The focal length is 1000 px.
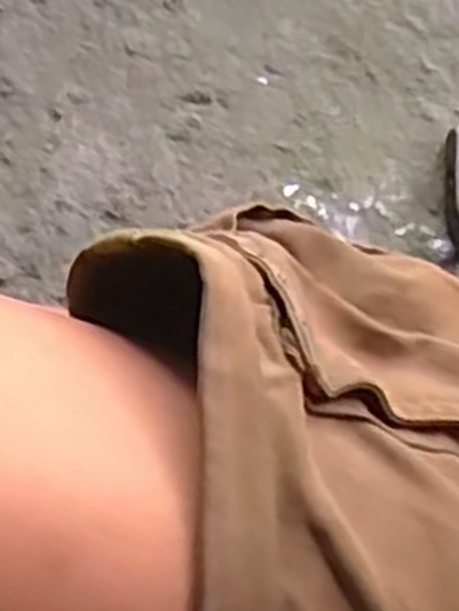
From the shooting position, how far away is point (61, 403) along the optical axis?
0.244 m

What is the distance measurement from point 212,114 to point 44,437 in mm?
465

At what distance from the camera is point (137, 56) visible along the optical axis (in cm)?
67.3

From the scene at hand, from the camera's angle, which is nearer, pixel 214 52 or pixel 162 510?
pixel 162 510

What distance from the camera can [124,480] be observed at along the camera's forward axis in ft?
0.787

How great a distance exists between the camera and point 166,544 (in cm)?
23.8

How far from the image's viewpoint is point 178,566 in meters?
0.238

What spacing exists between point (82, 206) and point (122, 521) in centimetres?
43.4

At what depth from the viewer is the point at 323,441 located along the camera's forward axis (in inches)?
10.40

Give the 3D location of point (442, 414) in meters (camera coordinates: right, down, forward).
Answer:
(0.059, 0.031, 0.295)

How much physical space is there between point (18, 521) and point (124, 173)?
0.451 m

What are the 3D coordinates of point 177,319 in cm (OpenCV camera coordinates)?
(-1.5, 0.4, 28.7)

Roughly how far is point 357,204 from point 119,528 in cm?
46.5

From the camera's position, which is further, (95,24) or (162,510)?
(95,24)

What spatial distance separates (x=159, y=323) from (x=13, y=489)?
76mm

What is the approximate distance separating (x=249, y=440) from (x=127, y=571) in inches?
1.66

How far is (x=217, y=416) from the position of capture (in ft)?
0.790

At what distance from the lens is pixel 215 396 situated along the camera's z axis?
9.51 inches

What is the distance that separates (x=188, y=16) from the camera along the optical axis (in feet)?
2.242

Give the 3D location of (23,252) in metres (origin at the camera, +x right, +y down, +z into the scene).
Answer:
(-0.133, -0.034, 0.637)
